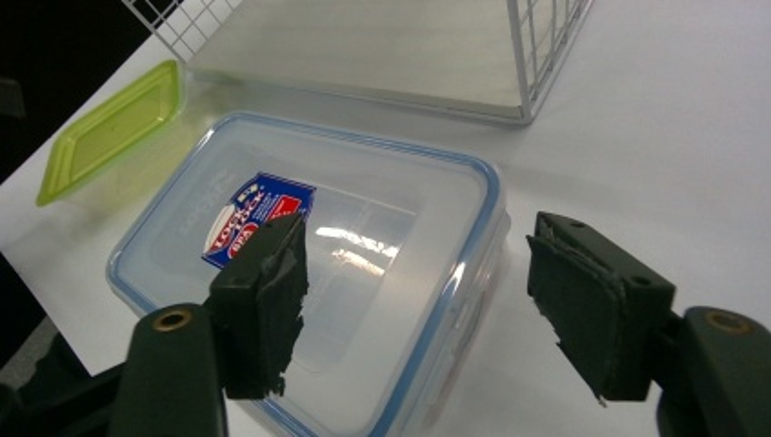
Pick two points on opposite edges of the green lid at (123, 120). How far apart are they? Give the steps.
True size ≈ 15.1 cm
Edges: (44, 178), (179, 80)
Size in pixels = √((179 − 44)² + (178 − 80)²) = 167 px
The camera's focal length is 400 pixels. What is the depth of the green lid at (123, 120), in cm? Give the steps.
Depth = focal length × true size / size in pixels = 400 × 15.1 / 167 = 36.2 cm
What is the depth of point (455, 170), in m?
0.159
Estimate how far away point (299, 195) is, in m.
0.182
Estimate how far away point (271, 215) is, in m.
0.182
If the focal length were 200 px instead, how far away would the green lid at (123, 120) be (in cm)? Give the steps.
Depth = focal length × true size / size in pixels = 200 × 15.1 / 167 = 18.1 cm
